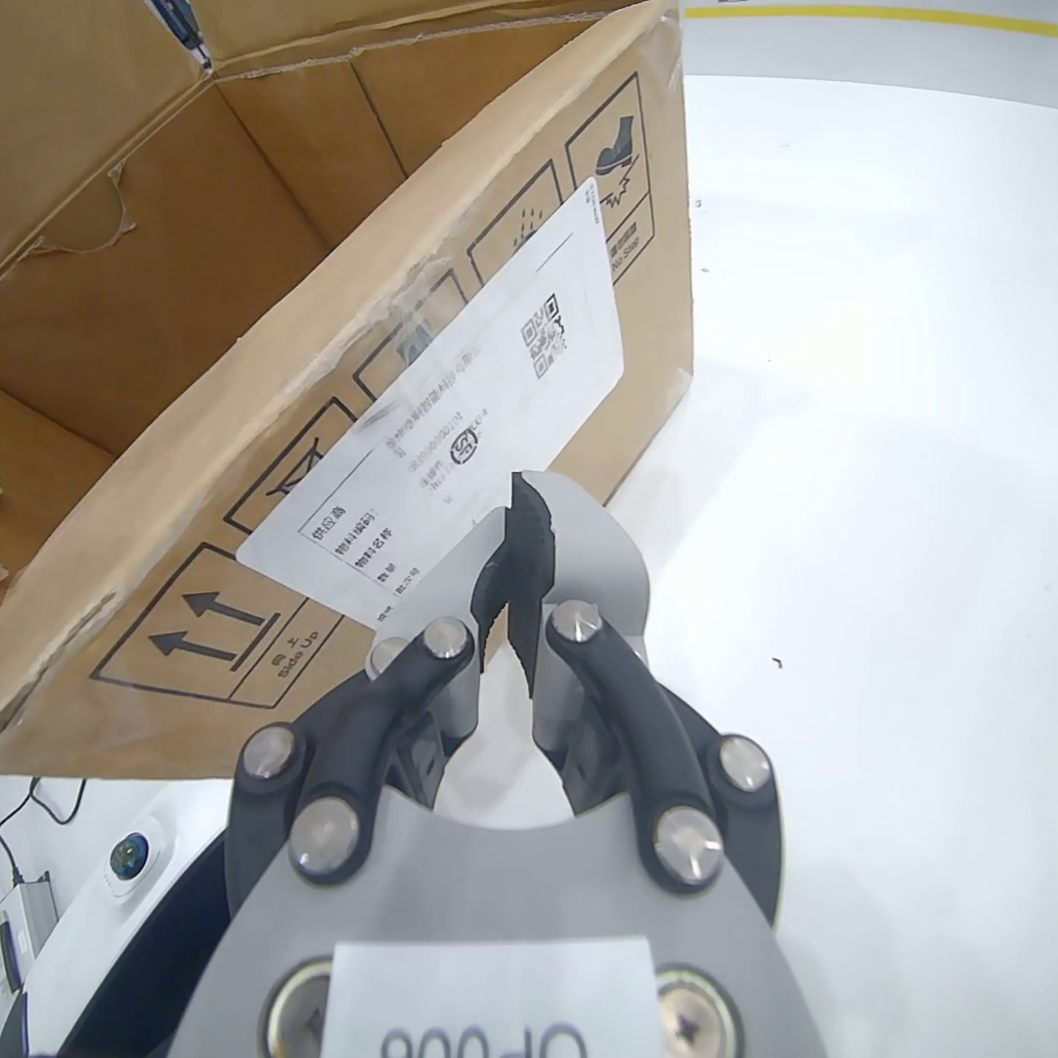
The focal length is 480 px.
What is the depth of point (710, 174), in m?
0.317
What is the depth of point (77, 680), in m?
0.088
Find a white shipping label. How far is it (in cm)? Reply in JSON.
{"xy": [475, 402], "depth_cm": 13.1}
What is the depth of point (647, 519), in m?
0.229
